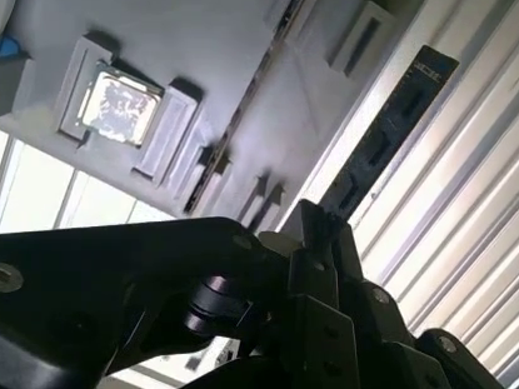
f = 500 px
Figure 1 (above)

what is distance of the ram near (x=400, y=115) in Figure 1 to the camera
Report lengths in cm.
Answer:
about 13.6 cm
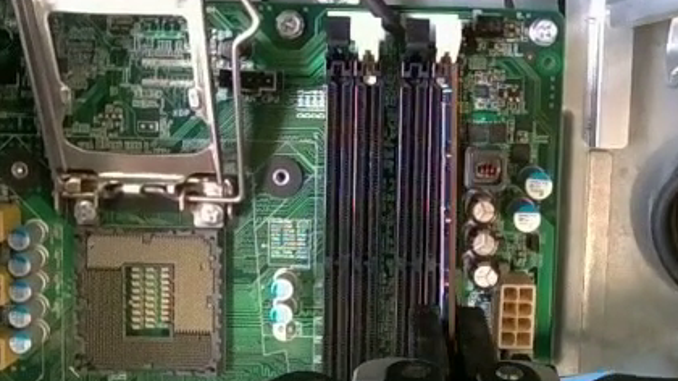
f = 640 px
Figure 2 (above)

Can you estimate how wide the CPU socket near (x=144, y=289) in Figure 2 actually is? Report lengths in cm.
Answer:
about 4.1 cm
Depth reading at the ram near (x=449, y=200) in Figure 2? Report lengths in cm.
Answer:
about 17.4 cm
